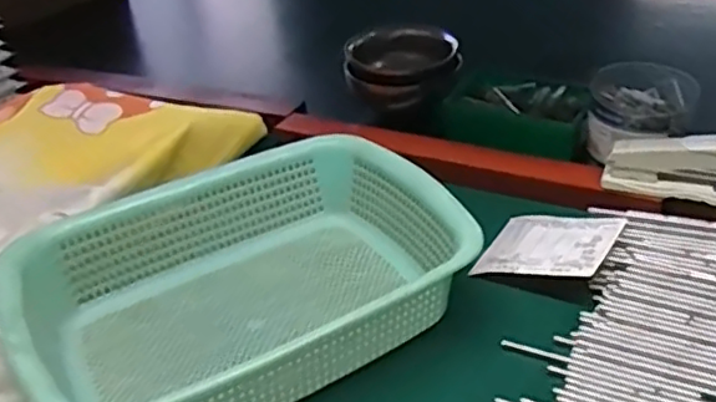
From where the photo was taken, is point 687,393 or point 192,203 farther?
point 192,203

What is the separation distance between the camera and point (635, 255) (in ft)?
1.812

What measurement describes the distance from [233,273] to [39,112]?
295 mm

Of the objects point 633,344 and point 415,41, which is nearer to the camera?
point 633,344

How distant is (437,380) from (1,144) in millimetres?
488

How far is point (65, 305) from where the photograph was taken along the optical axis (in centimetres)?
57.8

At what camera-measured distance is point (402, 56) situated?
0.865m

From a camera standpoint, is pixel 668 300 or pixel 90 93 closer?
pixel 668 300

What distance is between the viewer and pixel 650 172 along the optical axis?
2.023 feet

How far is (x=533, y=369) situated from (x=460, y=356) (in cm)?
5.2

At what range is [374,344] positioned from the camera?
1.654 ft

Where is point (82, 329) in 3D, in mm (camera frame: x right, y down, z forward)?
(-203, 95, 578)

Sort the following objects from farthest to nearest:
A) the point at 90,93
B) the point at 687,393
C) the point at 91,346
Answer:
the point at 90,93 > the point at 91,346 > the point at 687,393

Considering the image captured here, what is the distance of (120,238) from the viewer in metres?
0.589

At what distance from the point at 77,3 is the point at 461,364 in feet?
3.383

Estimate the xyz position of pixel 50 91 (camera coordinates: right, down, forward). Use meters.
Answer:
(-0.315, -0.114, 0.790)

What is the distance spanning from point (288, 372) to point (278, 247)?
187mm

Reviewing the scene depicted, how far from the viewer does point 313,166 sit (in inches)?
25.36

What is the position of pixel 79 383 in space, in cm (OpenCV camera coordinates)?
(-18.8, 12.4, 53.0)

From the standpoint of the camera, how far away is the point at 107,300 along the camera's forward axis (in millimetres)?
591

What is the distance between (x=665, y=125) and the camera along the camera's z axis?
2.019 ft

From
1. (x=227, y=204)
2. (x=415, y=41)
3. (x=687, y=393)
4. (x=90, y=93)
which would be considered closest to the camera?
(x=687, y=393)

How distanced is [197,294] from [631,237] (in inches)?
13.78
